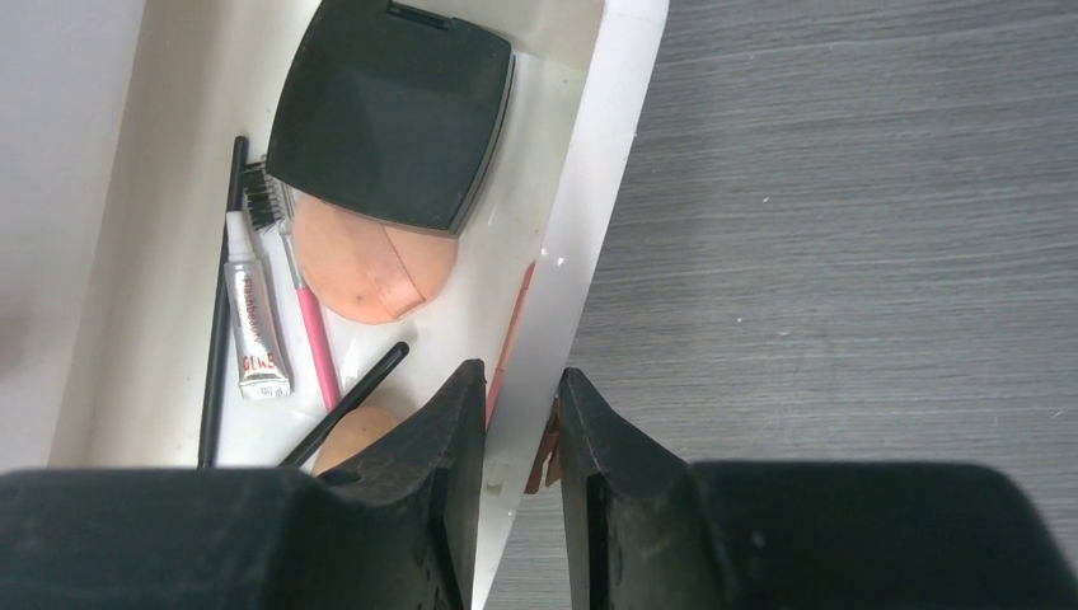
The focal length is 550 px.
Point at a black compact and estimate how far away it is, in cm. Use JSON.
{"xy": [394, 95], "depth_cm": 16.5}
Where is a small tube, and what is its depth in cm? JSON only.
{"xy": [259, 359], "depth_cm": 20.4}
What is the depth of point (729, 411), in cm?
27.3
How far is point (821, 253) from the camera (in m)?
0.256
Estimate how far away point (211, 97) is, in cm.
18.8
